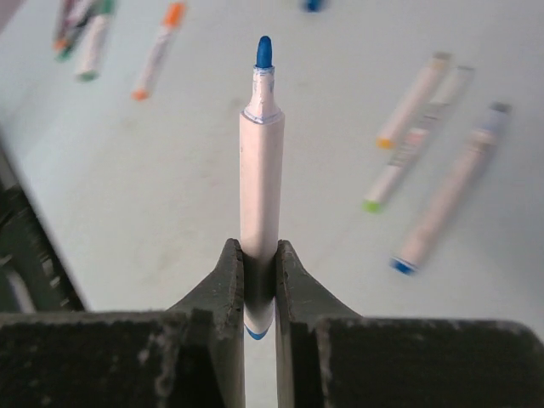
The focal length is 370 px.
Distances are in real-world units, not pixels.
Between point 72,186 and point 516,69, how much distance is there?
464mm

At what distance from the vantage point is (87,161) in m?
0.440

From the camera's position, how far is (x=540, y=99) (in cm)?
25.8

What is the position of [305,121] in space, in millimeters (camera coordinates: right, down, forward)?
(30, -74, 329)

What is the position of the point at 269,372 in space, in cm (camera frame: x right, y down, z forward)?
(-0.2, 13.4, 29.0)

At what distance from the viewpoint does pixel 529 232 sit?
0.794 feet

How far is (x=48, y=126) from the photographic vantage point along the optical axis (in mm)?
491

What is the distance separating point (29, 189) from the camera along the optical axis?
47.8 cm

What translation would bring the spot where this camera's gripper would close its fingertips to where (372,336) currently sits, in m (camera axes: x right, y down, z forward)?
(0.014, -0.006, -0.116)

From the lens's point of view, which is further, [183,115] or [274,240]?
[183,115]

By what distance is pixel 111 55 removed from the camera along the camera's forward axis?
0.468 metres

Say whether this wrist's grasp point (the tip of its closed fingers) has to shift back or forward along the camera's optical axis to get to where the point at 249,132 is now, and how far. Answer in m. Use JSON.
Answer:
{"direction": "back", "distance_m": 0.052}

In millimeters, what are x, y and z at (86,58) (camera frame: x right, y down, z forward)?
(-251, -197, 485)

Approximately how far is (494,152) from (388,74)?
105 millimetres

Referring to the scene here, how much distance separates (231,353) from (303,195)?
25.5cm

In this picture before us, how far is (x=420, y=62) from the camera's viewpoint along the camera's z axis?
29.9cm

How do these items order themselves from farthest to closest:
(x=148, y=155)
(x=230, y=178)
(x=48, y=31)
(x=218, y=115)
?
(x=48, y=31), (x=148, y=155), (x=218, y=115), (x=230, y=178)

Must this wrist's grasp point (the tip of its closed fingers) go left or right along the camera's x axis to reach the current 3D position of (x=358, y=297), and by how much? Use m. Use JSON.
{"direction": "right", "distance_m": 0.069}

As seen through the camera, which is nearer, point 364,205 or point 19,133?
point 364,205

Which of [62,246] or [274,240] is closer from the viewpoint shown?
[274,240]

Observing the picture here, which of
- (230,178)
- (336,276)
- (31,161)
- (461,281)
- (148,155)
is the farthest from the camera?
(31,161)

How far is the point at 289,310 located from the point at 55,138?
506 mm

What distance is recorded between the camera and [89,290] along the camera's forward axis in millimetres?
391

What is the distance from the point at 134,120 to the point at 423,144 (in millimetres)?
314

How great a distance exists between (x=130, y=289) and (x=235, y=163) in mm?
167

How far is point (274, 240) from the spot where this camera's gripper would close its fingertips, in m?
0.030

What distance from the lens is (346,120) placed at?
313 millimetres
